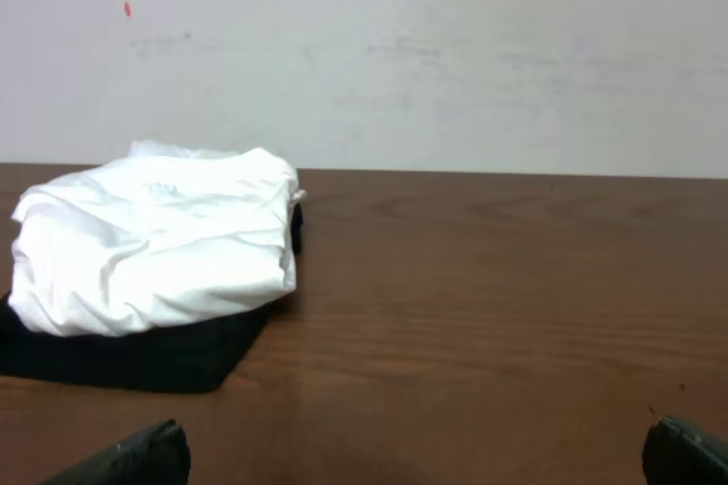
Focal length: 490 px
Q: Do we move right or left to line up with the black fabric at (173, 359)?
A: Left.
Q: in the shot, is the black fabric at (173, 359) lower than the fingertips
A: No.
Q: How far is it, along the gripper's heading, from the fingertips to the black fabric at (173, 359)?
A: 17.8 cm.
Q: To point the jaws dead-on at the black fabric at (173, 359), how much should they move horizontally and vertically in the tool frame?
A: Left: 15.5 cm and down: 11.2 cm.
